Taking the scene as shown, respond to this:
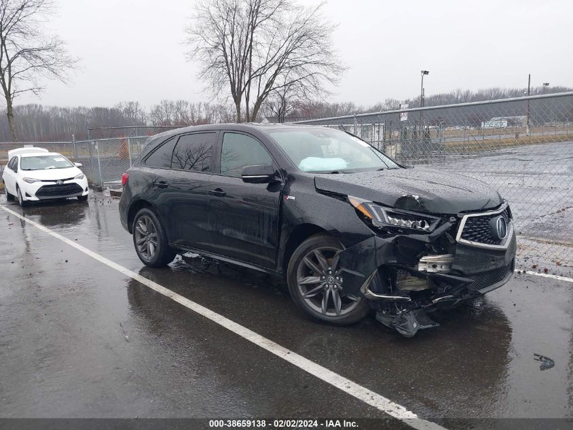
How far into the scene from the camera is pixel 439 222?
11.6 ft

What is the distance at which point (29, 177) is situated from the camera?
12.6 meters

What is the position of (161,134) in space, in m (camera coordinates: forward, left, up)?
(6.16, 1.69, 1.09)

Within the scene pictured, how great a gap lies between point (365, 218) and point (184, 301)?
2.27m

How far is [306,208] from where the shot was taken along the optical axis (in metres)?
4.01

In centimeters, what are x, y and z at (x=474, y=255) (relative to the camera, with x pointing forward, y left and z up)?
(357, -148, -32)

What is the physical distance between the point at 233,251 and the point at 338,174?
55.8 inches

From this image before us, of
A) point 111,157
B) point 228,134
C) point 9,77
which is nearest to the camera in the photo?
point 228,134

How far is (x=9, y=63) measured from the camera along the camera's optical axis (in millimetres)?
24151

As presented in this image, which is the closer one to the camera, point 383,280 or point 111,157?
point 383,280

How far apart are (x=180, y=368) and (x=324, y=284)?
1.38 m

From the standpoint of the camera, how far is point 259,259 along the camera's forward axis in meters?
4.55

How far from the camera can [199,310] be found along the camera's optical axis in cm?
455

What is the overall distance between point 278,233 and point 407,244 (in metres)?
1.29

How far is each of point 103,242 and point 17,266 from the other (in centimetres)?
156

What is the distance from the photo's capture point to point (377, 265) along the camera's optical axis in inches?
138

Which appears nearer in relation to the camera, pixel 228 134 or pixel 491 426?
pixel 491 426

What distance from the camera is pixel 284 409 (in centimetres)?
287

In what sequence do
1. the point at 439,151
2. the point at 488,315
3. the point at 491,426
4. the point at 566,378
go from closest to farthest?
the point at 491,426 → the point at 566,378 → the point at 488,315 → the point at 439,151

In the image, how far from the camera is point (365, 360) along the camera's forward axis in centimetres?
346

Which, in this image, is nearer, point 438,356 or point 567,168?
point 438,356

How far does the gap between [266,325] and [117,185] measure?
13.5 metres

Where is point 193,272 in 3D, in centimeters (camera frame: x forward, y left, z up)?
(588, 120, -75)
